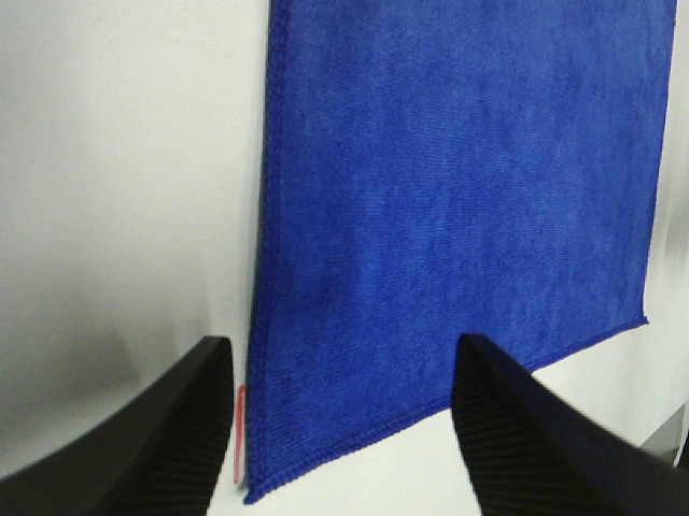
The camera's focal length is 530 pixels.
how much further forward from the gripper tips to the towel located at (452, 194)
about 9.5 centimetres
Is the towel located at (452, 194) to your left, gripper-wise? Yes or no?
no
